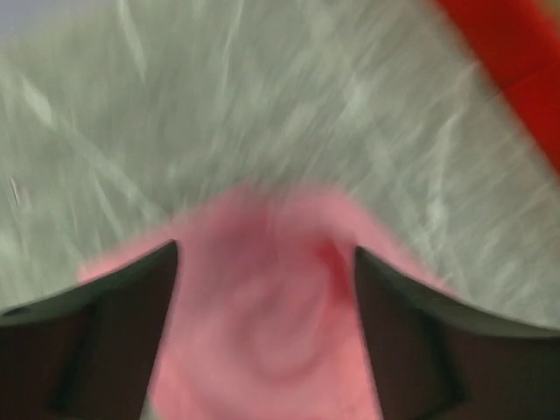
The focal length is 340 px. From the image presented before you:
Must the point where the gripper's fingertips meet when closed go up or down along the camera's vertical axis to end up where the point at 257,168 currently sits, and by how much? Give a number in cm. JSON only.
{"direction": "up", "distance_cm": 4.9}

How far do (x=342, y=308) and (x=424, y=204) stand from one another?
11.1cm

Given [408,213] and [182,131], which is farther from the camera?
[408,213]

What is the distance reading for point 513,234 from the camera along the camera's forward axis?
301mm

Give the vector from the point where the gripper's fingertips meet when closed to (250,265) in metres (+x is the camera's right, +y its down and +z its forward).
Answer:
(-0.013, 0.018, 0.082)

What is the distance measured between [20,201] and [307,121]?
0.195 metres

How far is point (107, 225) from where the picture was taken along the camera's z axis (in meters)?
0.210

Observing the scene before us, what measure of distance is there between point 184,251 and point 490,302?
25.0cm

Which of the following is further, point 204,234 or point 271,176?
point 271,176

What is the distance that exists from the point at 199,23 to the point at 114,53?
6.5 cm

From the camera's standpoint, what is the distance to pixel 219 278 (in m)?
0.224

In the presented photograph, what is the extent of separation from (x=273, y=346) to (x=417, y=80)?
250 mm

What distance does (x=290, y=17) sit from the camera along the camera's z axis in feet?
0.892

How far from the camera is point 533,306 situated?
0.294 metres

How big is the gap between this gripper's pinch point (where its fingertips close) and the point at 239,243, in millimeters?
85

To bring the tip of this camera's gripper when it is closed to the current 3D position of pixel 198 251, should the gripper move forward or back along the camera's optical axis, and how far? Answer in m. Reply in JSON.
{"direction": "forward", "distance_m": 0.074}

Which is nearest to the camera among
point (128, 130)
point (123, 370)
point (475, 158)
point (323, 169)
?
point (123, 370)

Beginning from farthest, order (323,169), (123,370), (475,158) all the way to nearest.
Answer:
1. (475,158)
2. (323,169)
3. (123,370)

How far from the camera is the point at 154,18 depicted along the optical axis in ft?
0.787

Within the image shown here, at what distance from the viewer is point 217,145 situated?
23.8cm

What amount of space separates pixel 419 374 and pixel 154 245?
0.580 ft

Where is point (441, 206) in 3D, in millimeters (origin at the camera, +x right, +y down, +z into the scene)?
(135, -5, 284)

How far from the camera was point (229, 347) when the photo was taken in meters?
0.219

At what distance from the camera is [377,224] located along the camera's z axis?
10.38 inches

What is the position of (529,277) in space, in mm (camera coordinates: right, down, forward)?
(221, 58, 298)

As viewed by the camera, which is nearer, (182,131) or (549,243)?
(182,131)

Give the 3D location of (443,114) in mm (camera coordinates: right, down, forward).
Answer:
(145, -87, 301)
